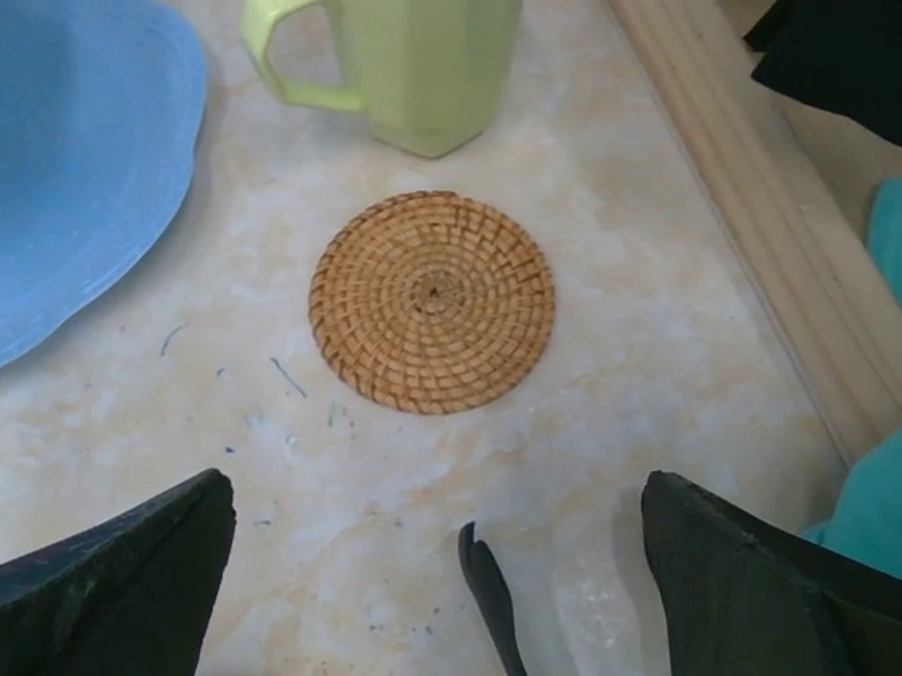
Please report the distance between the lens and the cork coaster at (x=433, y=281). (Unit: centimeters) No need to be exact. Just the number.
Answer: 31
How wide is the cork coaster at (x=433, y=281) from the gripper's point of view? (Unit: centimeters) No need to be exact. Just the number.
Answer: 11
